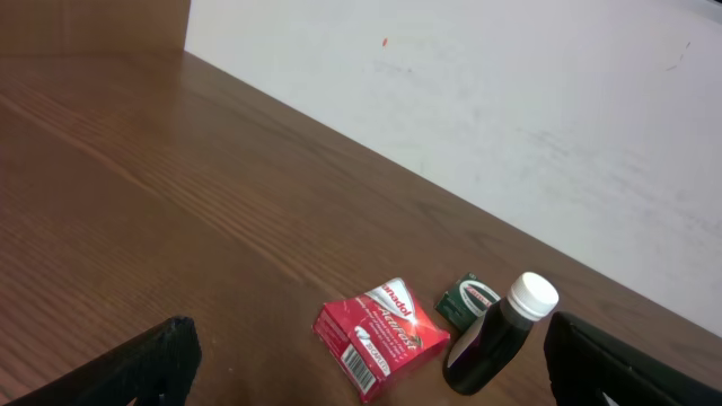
<question>The bottle at pixel (490, 343): lateral and vertical shift needed to align the TCP?
A) right by 10 cm; up by 14 cm B) left by 10 cm; up by 14 cm C) right by 10 cm; down by 14 cm D) left by 10 cm; down by 14 cm</question>
<answer>C) right by 10 cm; down by 14 cm</answer>
<question>Operator check: the white cap at pixel (533, 297) left or right of TCP?
A) right B) left</question>
<answer>A) right</answer>
<question>How far ahead of the fingertips, along the gripper's axis, is the bottle at pixel (490, 343)?
A) 3 cm B) 13 cm C) 2 cm D) 7 cm</question>
<answer>B) 13 cm</answer>
<question>Whether the green packet at pixel (469, 298) is to the gripper's right.
A) No B) Yes</question>
<answer>B) Yes</answer>
<question>If I wanted my jaws lined up with the red Panadol box at pixel (375, 327), how far would I slide sideways? Round it.</question>
<answer>Right by 1 cm</answer>
<question>The green packet at pixel (469, 298) — how far ahead of the fingertips along the approach axis?
A) 8 cm B) 21 cm C) 13 cm D) 5 cm</question>
<answer>B) 21 cm</answer>
